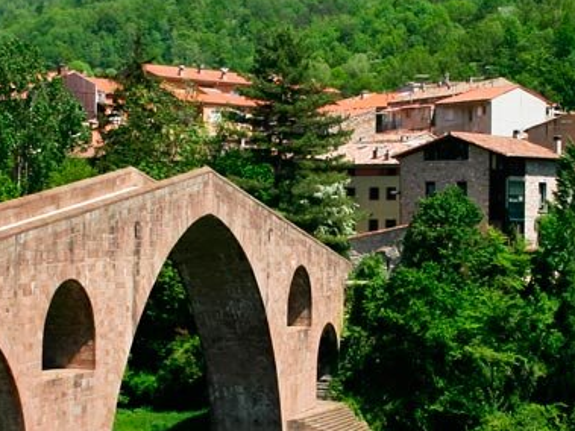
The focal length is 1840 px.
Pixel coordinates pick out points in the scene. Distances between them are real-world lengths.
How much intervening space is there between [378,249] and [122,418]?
38.1 ft

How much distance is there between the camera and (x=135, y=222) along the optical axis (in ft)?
115

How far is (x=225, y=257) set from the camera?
41.9 metres

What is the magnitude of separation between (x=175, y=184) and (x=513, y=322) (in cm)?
1344

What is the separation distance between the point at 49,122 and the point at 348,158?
13.3 meters

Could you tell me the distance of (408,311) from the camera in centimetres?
4701

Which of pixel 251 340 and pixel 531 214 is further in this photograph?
pixel 531 214

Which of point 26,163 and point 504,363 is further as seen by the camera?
point 26,163

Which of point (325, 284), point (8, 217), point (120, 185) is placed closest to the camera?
point (8, 217)

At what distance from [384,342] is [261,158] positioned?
11791 mm

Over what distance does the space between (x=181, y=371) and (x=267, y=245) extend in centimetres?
806

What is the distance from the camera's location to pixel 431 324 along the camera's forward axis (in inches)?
1831

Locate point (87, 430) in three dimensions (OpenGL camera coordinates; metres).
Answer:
(-3.64, -3.90, -33.40)

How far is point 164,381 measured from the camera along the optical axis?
164 feet

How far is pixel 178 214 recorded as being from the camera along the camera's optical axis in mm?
37126

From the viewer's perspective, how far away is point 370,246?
56.8m

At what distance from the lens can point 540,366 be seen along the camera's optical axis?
152 ft

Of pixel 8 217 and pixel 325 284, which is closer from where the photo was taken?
pixel 8 217

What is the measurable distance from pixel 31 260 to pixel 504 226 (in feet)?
99.0

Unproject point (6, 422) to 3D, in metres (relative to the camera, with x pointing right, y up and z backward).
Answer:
(-4.76, -3.51, -31.22)

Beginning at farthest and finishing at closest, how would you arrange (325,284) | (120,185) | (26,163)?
1. (26,163)
2. (325,284)
3. (120,185)

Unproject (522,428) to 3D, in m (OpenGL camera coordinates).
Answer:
(5.42, -4.91, -42.22)

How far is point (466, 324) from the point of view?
46.6 meters
